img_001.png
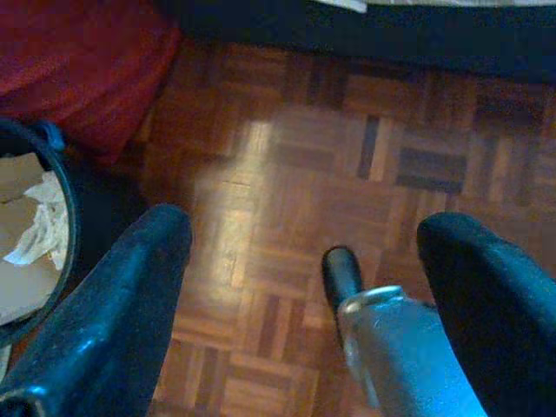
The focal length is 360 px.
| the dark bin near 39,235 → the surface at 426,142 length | 661 millimetres |
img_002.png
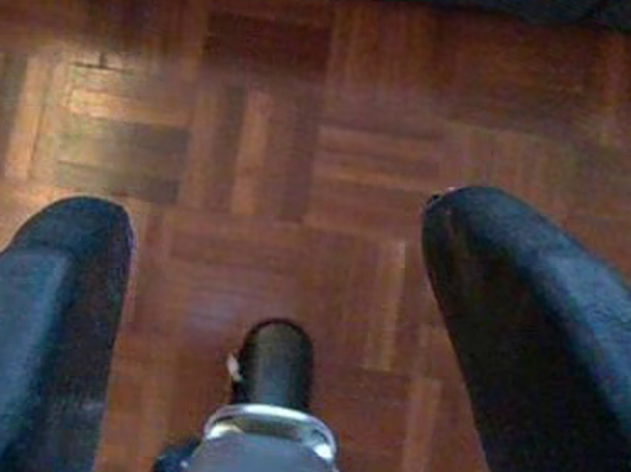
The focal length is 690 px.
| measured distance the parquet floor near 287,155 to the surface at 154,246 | 160 millimetres |
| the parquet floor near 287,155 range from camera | 674 millimetres |
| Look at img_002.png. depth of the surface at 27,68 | 643 millimetres |
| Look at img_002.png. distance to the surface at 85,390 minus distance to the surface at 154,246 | -588 millimetres |
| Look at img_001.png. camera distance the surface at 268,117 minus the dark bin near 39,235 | 132 millimetres |
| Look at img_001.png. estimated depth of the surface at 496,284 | 67 millimetres |
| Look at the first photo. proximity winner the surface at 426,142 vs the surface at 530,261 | The surface at 530,261 |
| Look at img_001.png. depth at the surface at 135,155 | 677 millimetres |
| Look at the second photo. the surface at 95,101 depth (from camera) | 652 millimetres |
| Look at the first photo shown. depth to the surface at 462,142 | 633 millimetres |
